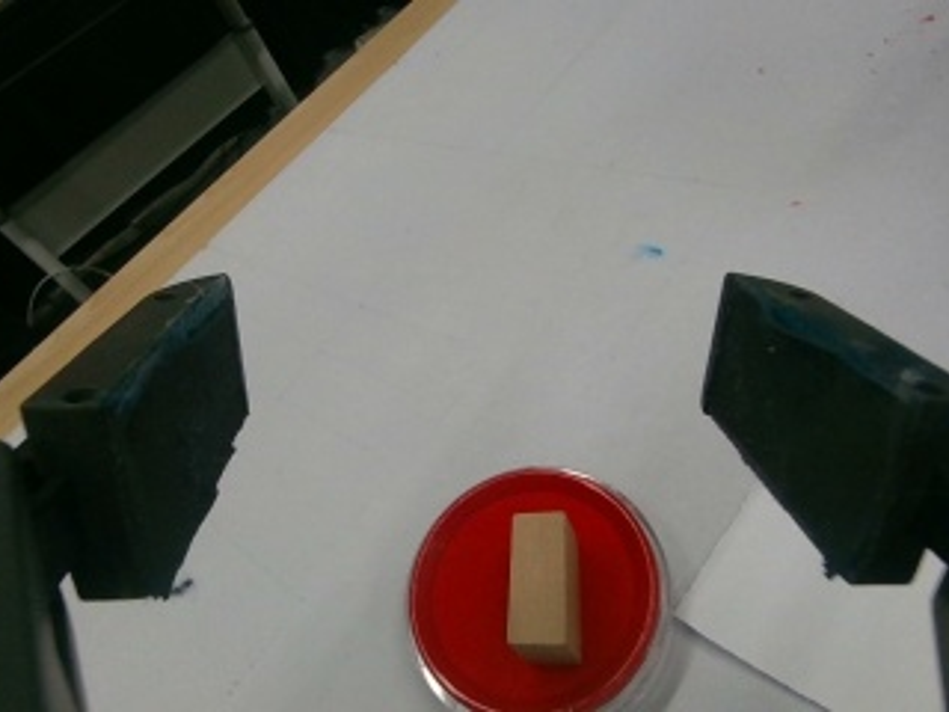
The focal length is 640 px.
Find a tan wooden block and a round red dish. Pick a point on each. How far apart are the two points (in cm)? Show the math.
Tan wooden block: pixel (544, 597), depth ≈ 16.3 cm
Round red dish: pixel (481, 674), depth ≈ 18.0 cm
Offset across the image ≈ 3.2 cm
Depth offset = 18.0 − 16.3 = 1.7 cm
Distance = √(offset across the image² + depth offset²) = √(3.2² + 1.7²) = 3.6 cm
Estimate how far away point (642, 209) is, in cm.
28.9
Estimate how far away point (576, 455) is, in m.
0.23
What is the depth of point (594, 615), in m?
0.18
